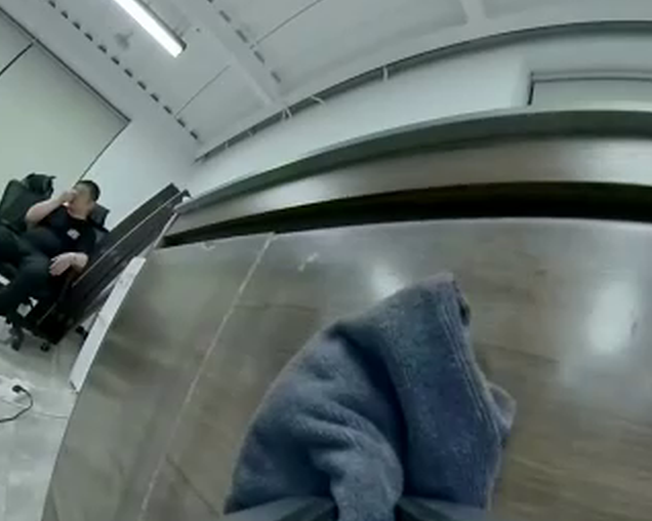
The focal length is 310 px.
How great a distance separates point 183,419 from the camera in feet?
0.662

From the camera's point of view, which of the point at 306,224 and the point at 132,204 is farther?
the point at 132,204

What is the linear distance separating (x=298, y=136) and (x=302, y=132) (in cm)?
4.5

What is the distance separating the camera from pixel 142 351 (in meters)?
0.326

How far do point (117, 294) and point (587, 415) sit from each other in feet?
6.508

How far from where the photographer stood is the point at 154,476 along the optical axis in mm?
186

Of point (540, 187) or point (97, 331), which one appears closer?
point (540, 187)

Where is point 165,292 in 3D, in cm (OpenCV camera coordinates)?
(-20.5, 3.2, 38.1)

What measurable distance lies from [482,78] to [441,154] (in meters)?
1.647

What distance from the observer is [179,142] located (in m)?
3.776

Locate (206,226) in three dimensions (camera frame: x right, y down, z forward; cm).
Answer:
(-16.0, -4.9, 41.9)

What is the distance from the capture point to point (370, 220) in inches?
8.64

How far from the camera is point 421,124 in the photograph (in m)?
0.225

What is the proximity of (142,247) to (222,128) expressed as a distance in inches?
69.00

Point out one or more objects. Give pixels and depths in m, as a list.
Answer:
- cloth (374, 413): 0.096 m

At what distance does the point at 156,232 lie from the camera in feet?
8.462

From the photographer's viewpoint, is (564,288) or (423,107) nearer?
(564,288)

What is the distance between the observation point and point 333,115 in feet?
6.979
